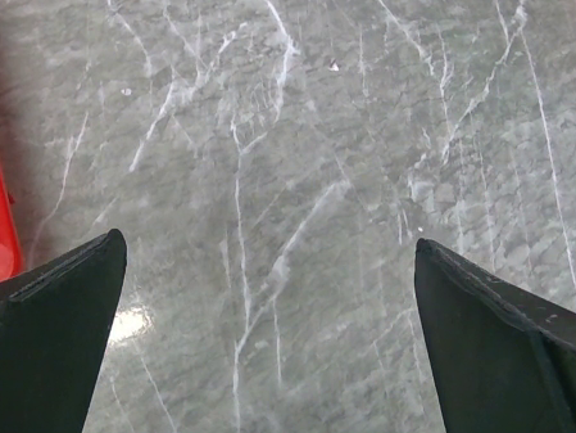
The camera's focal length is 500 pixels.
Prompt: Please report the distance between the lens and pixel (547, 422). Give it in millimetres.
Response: ~75mm

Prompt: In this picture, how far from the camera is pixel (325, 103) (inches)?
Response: ~16.6in

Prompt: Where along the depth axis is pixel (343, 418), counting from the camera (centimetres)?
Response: ~34.9cm

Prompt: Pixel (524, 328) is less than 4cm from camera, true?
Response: No

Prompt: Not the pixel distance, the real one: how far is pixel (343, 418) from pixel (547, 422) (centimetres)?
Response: ~29.5cm

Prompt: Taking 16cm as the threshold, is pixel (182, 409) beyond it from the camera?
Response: Yes

